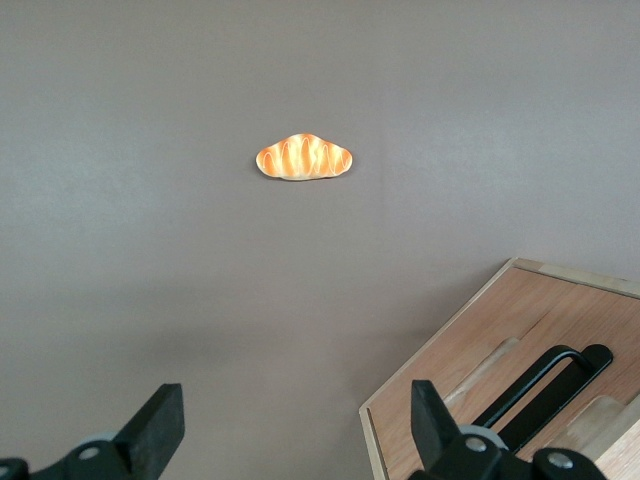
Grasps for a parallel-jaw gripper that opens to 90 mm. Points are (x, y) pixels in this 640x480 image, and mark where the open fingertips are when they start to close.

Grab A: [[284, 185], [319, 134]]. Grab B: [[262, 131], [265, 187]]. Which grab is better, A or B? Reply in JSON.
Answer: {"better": "A", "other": "off_balance"}

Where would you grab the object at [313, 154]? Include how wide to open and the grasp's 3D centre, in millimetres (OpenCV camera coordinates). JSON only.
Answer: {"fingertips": [[303, 129], [305, 186]], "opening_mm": 82, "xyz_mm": [-27, -126, 559]}

